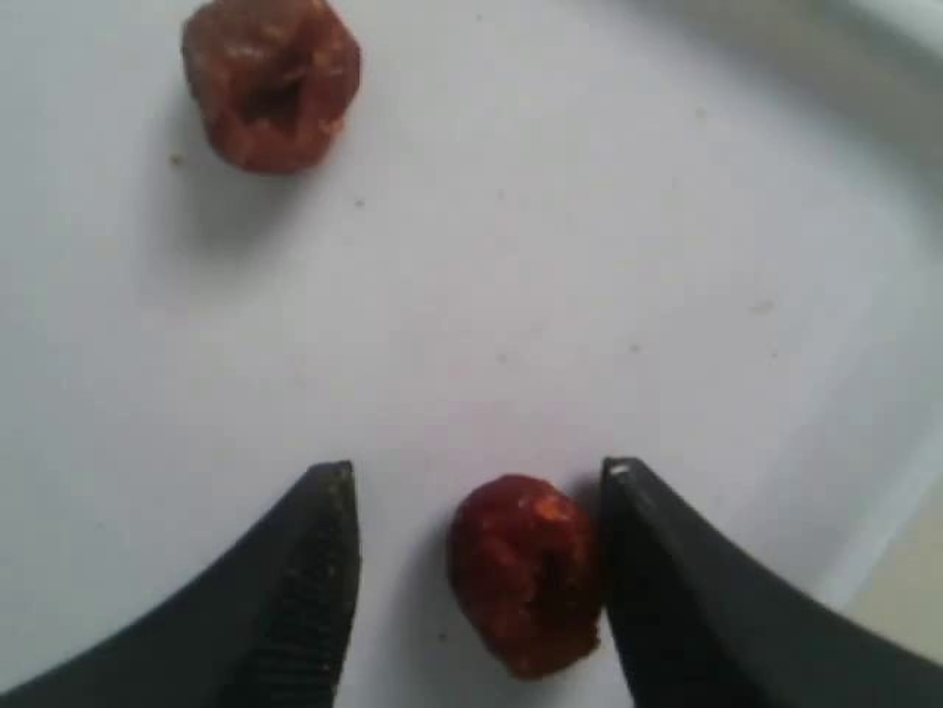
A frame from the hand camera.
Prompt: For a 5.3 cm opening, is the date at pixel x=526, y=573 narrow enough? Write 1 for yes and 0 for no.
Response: 1

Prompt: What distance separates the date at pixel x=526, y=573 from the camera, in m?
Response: Maybe 0.107 m.

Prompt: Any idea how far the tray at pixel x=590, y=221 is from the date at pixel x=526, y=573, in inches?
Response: Somewhere around 2.2 in.

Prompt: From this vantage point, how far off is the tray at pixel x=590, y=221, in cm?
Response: It's roughly 11.7 cm from the lens.

